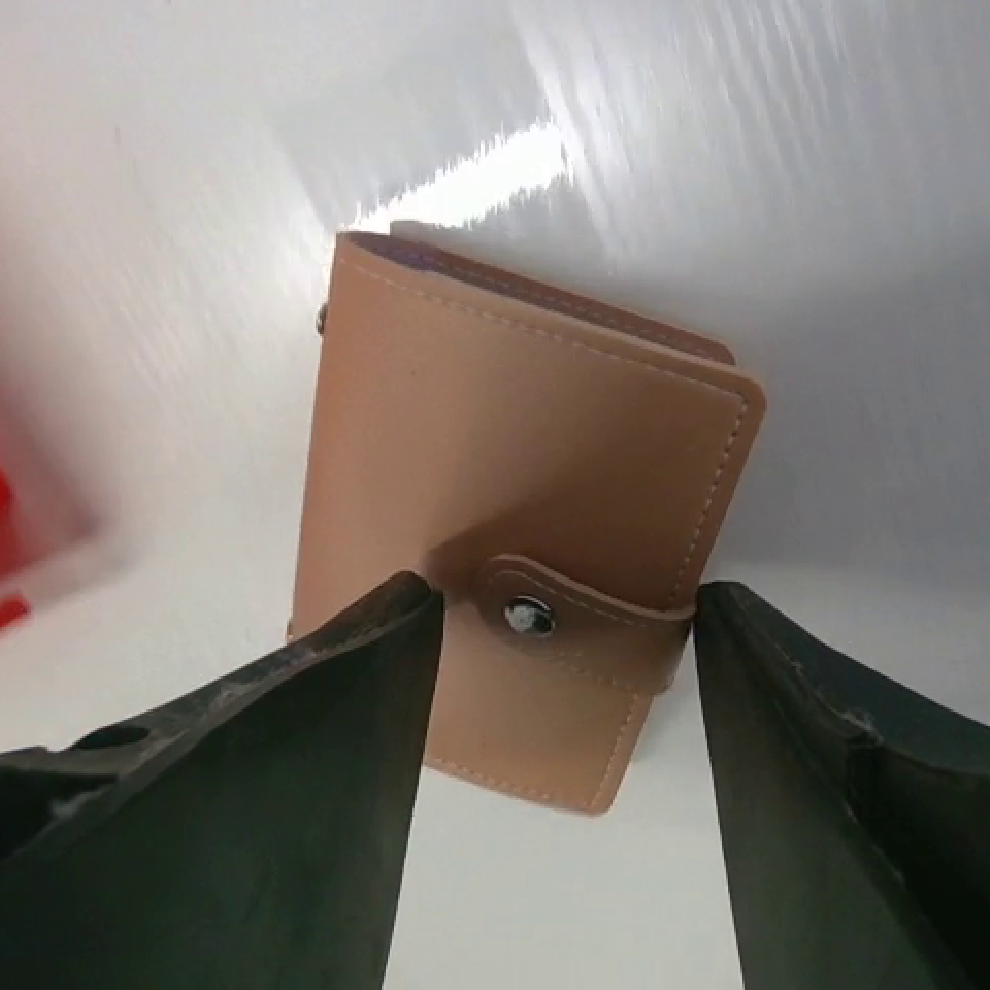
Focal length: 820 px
1. Q: lateral offset of the card holder @ x=531, y=444 from the end effector's fingertips.
0.006 m to the left
2. How much more forward travel do the fingers need to be level with the card holder @ x=531, y=444?
around 0.009 m
